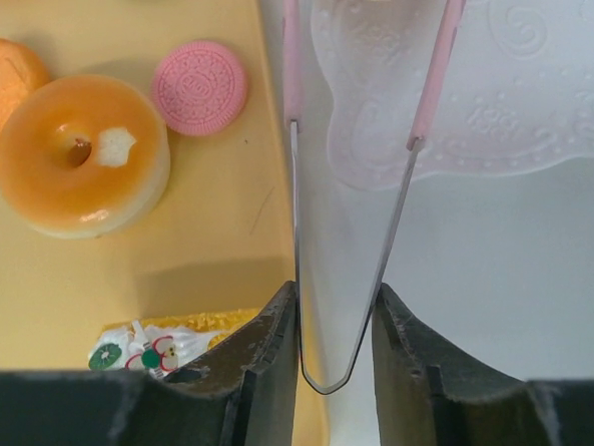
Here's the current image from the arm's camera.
To reach the orange glazed donut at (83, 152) starting at the pink round, which would be the wrong way to move in the image, right or left?
=> right
Reading the picture like a line of English text, which of the orange glazed donut or the pink round would you reach first?
=> the orange glazed donut
To put the yellow tray at (39, 290) dead centre, is aiming the camera a bit more to the right the correct fix?
=> no
In a coordinate system for this image where y increases upward, would the pink round get a higher y value than the orange glazed donut?
=> yes
